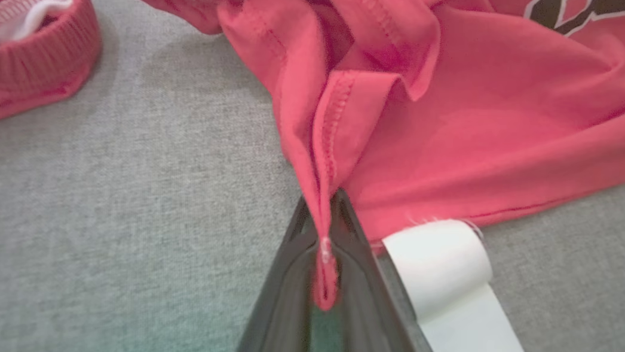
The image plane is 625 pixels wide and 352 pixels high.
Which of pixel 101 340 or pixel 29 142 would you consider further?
pixel 29 142

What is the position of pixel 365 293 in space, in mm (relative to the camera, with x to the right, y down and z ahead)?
(12, 26, 65)

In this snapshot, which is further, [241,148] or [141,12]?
[141,12]

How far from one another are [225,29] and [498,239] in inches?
4.97

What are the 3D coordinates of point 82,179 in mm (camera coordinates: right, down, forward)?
(-78, 1, 100)

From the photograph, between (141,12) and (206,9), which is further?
(141,12)

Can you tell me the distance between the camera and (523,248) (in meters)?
0.10

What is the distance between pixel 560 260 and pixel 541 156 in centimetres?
3.8

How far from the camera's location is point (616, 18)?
0.13 metres

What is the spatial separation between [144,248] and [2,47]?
0.257ft

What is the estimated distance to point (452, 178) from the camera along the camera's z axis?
10.2 centimetres

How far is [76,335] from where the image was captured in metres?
0.08

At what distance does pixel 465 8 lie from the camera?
0.350 feet

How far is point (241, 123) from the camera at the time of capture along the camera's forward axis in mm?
114

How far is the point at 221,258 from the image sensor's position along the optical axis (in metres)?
0.09

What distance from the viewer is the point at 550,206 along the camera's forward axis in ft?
0.35

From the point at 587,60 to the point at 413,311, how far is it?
12.6 cm
